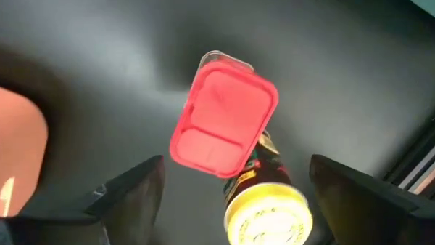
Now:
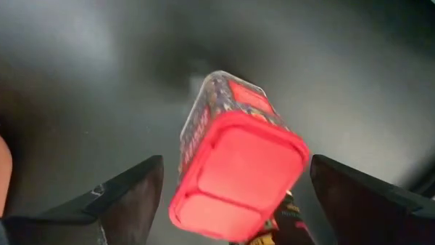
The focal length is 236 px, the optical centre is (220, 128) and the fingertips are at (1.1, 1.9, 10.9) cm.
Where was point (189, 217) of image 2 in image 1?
[185, 150]
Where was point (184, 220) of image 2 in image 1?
[181, 154]
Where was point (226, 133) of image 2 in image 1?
[210, 76]
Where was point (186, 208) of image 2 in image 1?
[182, 141]
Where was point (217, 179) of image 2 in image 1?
[205, 114]
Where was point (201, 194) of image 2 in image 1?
[193, 128]
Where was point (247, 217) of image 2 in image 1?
[230, 150]
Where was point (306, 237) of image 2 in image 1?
[283, 174]
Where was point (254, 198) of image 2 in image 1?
[234, 132]
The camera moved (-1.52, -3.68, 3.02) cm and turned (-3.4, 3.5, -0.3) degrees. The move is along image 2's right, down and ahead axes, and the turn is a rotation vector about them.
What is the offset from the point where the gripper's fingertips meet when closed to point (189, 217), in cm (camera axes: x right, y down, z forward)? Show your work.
In image 1: (185, 150)
Lens distortion: small
Without the rotation = (185, 150) rotated by (3.4, -3.5, 0.3) degrees = (170, 136)
Shift in y = 136 - 217 = -81 px
Pixels from centre = 136 - 128 = 8 px
Depth = (focal length * move down - pixels from centre * move ahead) / shift = (236 * (-3.68) - 8 * 3.02) / (-81) = (-868.48 - 24.16) / (-81) = -892.64 / (-81) = 11.0 cm
Right of the camera = (x - centre x) * depth / focal length = (189 - 220) * 11.0 / 236 = -1.4 cm
Down from the camera = (y - centre y) * depth / focal length = (217 - 128) * 11.0 / 236 = 4.1 cm
Offset = (right, down, depth) - fingertips = (-1.4, 4.1, 11.0) - (1.1, 1.9, 10.9) = (-2.5, 2.2, 0.1) cm
Would the fingertips close on that exact spot? no
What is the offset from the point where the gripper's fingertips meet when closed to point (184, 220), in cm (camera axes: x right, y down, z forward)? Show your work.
In image 1: (181, 154)
Lens distortion: small
Without the rotation = (181, 154) rotated by (3.4, -3.5, 0.3) degrees = (166, 140)
Shift in y = 140 - 220 = -80 px
Pixels from centre = 140 - 128 = 12 px
Depth = (focal length * move down - pixels from centre * move ahead) / shift = (236 * (-3.68) - 12 * 3.02) / (-80) = (-868.48 - 36.24) / (-80) = -904.72 / (-80) = 11.3 cm
Right of the camera = (x - centre x) * depth / focal length = (184 - 220) * 11.3 / 236 = -1.7 cm
Down from the camera = (y - centre y) * depth / focal length = (220 - 128) * 11.3 / 236 = 4.4 cm
Offset = (right, down, depth) - fingertips = (-1.7, 4.4, 11.3) - (1.1, 1.9, 10.9) = (-2.8, 2.5, 0.4) cm
Would the fingertips close on that exact spot? no
